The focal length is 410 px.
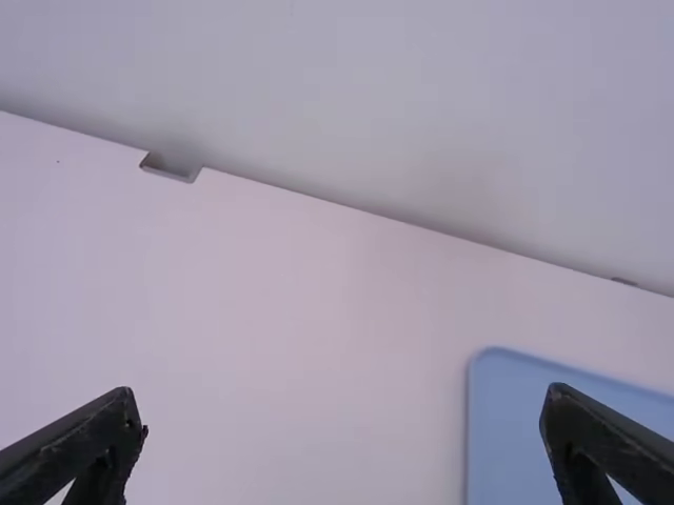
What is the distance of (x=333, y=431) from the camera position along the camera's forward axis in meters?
0.339

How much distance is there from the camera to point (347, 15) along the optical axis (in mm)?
352

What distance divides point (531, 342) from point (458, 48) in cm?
29.6

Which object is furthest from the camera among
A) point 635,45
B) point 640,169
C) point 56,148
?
point 56,148

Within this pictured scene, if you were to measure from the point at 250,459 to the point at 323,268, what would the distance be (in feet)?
0.635

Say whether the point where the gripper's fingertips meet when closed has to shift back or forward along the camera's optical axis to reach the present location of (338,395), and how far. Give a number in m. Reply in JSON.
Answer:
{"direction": "forward", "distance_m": 0.263}

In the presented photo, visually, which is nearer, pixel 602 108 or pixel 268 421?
pixel 268 421

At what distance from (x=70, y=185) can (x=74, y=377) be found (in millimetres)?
217

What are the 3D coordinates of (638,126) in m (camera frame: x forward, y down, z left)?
(0.376, -0.120, -0.276)

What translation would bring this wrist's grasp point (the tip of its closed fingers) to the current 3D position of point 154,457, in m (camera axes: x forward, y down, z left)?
(0.208, 0.113, 0.137)

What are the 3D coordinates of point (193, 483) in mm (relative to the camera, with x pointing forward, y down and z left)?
(298, 165, 106)

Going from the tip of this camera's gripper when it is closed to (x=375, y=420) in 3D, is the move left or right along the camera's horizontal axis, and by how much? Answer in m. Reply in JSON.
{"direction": "right", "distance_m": 0.031}

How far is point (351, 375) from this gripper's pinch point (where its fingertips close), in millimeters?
285

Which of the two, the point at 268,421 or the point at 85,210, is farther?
the point at 85,210

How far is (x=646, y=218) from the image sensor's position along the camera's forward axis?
44.9 centimetres

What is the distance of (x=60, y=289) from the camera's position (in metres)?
0.365

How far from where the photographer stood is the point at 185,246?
0.417 m

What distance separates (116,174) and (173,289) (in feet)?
0.554

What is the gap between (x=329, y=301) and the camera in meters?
0.412

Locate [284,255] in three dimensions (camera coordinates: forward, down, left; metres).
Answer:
(0.435, -0.002, 0.056)

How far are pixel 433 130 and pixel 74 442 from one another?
411mm

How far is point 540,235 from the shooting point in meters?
0.498

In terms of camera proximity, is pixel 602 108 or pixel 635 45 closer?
pixel 635 45

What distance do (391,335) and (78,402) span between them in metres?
0.269

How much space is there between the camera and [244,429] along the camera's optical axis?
1.071 ft

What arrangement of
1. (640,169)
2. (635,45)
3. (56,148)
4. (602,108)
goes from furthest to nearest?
(56,148) > (640,169) > (602,108) > (635,45)

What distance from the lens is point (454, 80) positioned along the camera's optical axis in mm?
377
